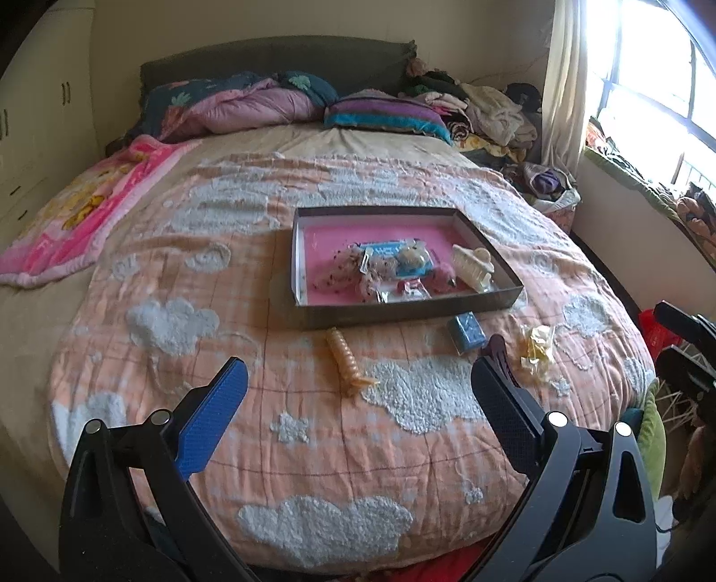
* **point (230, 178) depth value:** 60.5 centimetres.
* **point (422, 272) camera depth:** 38.9 centimetres.
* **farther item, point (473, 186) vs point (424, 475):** Point (473, 186).
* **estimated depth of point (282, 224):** 46.1 centimetres.
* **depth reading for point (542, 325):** 32.3 centimetres.
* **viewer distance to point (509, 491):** 19.0 centimetres.
